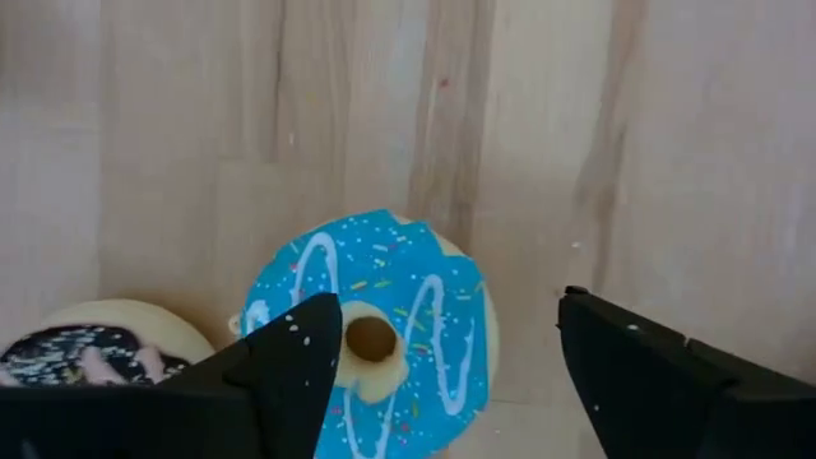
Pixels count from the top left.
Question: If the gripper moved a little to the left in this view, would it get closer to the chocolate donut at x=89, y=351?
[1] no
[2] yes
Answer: 2

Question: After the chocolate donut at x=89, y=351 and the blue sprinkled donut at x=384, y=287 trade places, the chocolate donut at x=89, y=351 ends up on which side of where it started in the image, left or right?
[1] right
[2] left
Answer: 1

